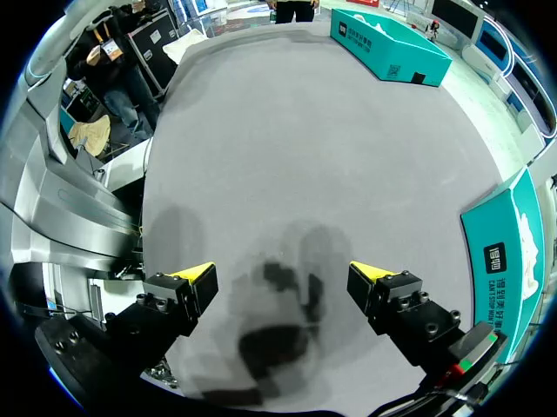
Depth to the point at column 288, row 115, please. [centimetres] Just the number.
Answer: 34.2
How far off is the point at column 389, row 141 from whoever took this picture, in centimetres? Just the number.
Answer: 30.6
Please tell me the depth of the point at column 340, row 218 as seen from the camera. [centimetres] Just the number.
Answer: 26.3
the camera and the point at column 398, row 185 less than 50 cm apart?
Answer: Yep.
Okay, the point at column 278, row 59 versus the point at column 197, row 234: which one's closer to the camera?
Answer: point at column 197, row 234
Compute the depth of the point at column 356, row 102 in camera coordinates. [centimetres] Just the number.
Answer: 34.8
